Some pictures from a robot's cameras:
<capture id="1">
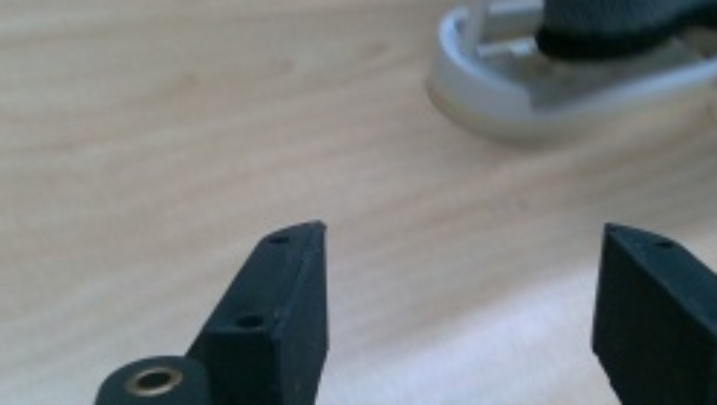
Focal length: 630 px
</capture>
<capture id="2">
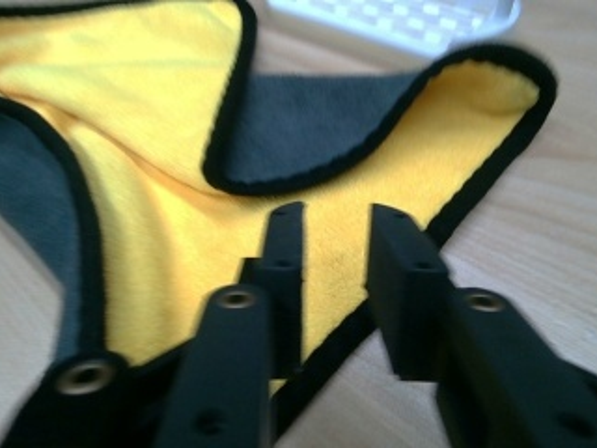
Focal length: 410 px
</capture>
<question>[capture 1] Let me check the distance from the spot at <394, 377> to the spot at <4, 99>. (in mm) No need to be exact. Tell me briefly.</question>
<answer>Roughly 182 mm in a straight line.</answer>
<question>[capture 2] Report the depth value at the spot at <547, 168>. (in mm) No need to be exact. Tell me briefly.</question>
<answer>180 mm from the camera.</answer>
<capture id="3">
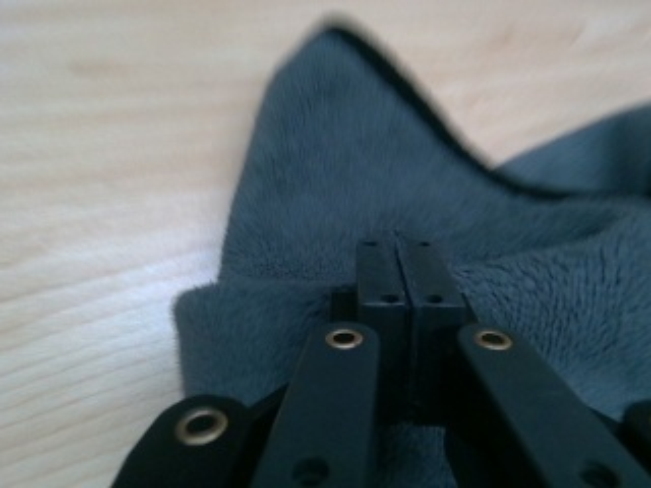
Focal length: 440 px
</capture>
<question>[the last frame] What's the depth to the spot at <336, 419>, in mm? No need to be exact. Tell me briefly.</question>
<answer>Depth: 56 mm.</answer>
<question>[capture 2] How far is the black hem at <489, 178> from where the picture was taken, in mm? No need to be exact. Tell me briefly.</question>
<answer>178 mm.</answer>
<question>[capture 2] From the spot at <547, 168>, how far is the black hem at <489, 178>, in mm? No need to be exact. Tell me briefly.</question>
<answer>27 mm</answer>
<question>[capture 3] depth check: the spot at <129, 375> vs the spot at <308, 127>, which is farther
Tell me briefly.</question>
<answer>the spot at <308, 127></answer>
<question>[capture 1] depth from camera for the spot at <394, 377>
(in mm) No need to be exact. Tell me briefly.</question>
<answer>Somewhere near 180 mm.</answer>
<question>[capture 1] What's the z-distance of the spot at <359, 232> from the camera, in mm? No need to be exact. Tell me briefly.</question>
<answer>Approximately 219 mm.</answer>
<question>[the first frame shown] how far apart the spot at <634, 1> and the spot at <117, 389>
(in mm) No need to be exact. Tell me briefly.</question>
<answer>Looks like 191 mm.</answer>
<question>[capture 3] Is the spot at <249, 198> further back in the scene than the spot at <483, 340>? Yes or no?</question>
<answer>Yes.</answer>
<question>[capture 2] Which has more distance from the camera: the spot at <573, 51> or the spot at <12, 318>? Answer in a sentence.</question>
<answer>The spot at <573, 51> is deeper.</answer>
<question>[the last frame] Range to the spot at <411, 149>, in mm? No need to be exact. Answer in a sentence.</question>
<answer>The spot at <411, 149> sits about 173 mm away.</answer>
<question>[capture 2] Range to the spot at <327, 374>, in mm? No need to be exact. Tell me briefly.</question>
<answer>141 mm or so.</answer>
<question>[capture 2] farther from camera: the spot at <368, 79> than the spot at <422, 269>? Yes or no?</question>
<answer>Yes.</answer>
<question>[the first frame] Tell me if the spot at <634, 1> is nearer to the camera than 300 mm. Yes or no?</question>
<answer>Yes.</answer>
